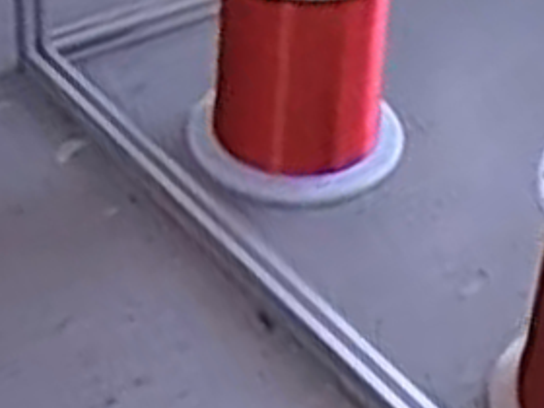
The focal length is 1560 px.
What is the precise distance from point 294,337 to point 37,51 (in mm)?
457

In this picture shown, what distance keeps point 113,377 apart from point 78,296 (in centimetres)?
10.6

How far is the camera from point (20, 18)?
1.650m

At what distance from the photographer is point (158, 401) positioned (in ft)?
4.164

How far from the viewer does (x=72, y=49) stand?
64.84 inches

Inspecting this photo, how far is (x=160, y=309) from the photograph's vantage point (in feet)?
4.406

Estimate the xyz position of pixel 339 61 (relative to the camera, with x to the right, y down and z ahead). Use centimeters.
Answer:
(6.1, -13.0, 142.3)

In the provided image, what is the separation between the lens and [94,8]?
5.448 feet

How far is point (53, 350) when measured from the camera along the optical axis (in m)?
1.295

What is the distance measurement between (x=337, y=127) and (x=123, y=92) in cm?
28.3

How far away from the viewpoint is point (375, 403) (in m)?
1.289

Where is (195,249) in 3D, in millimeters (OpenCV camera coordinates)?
(-71, 42, 1435)

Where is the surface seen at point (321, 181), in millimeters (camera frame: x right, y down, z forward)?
(47, -21, 1493)

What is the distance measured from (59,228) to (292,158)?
233 mm

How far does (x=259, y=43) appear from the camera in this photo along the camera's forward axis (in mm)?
1413

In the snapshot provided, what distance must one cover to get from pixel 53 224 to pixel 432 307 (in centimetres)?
35.7

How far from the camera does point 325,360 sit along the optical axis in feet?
4.332

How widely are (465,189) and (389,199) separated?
7.6 cm
